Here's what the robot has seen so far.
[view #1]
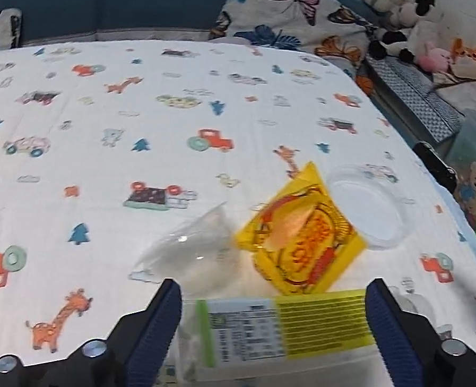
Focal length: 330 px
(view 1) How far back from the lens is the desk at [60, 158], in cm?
26.6
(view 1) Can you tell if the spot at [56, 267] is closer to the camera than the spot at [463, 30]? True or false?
true
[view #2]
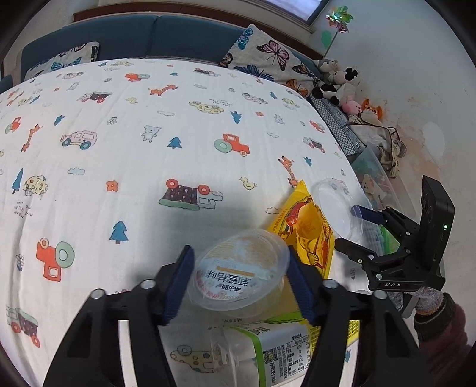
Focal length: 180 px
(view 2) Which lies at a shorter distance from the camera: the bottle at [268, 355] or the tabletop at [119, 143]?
bottle
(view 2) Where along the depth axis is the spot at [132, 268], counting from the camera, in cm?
11.4
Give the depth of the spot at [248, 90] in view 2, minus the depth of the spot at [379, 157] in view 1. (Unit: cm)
-5.3
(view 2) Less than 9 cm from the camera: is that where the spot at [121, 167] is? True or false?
false
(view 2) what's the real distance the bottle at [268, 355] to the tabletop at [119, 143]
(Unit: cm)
21.6
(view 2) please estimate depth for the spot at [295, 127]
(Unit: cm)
30.3
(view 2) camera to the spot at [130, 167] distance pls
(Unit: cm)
15.0
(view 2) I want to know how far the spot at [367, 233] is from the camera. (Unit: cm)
24.2
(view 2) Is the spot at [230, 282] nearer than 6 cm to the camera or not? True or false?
false
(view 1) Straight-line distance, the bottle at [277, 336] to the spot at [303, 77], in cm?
42.5
